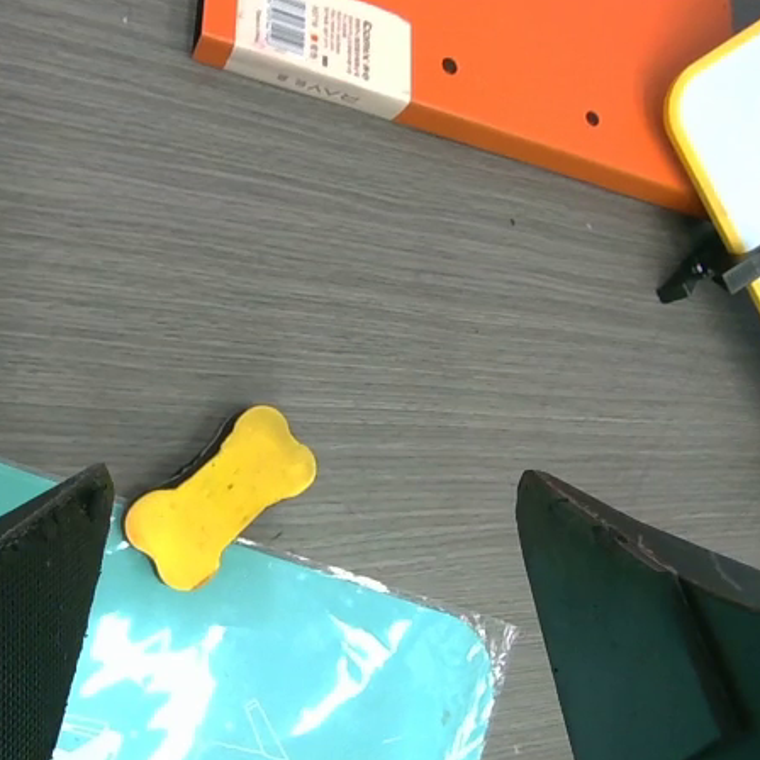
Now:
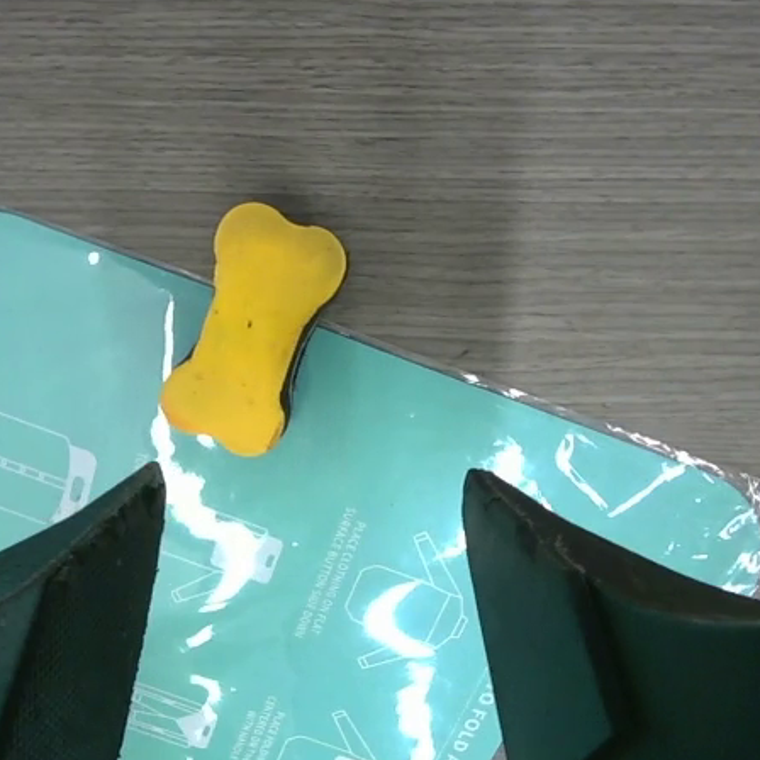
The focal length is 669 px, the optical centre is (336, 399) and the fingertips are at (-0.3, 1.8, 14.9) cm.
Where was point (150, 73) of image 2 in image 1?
[32, 313]
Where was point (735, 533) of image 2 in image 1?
[472, 662]
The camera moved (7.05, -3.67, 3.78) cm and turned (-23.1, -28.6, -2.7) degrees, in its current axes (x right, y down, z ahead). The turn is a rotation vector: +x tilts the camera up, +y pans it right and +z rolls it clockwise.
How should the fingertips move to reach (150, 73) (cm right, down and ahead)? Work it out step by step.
Same point in image 1: (32, 313)
Lens distortion: small
Corrected for the turn = (32, 313) rotated by (23.1, 28.6, 2.7) degrees = (384, 17)
Shift in x = 384 - 150 = 234 px
Pixels from centre = 384 - 336 = 48 px
Depth = (focal length × move right - pixels from centre × move ahead) / shift = (669 × 7.05 - 48 × 3.78) / 234 = (4716.45 - 181.44) / 234 = 4535.01 / 234 = 19.4 cm
Right of the camera = (x - centre x) × depth / focal length = (150 - 336) × 19.4 / 669 = -5.4 cm
Down from the camera = (y - centre y) × depth / focal length = (73 - 399) × 19.4 / 669 = -9.5 cm
Offset = (right, down, depth) - fingertips = (-5.4, -9.5, 19.4) - (-0.3, 1.8, 14.9) = (-5.1, -11.3, 4.5) cm
Between the fingers? no
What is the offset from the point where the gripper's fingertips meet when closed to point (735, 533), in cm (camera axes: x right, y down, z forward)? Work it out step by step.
Same point in image 1: (472, 662)
Lens distortion: small
Corrected for the turn = (472, 662) rotated by (23.1, 28.6, 2.7) degrees = (860, 419)
Shift in x = 860 - 735 = 125 px
Pixels from centre = 860 - 336 = 524 px
Depth = (focal length × move right - pixels from centre × move ahead) / shift = (669 × 7.05 - 524 × 3.78) / 125 = (4716.45 - 1980.72) / 125 = 2735.73 / 125 = 21.9 cm
Right of the camera ≈ 13.2 cm
Down from the camera ≈ 4.5 cm
Offset = (right, down, depth) - fingertips = (13.2, 4.5, 21.9) - (-0.3, 1.8, 14.9) = (13.5, 2.7, 7.0) cm
Between the fingers? no
